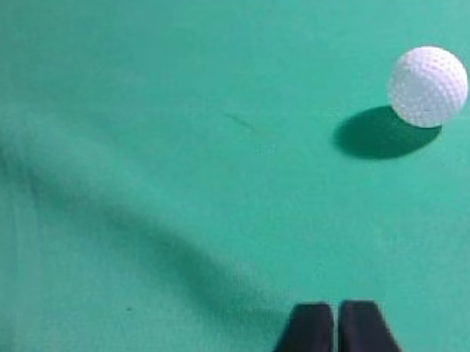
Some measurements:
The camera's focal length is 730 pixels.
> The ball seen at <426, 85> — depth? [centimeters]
approx. 31.4 centimeters
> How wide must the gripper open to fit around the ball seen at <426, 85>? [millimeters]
approx. 35 millimeters
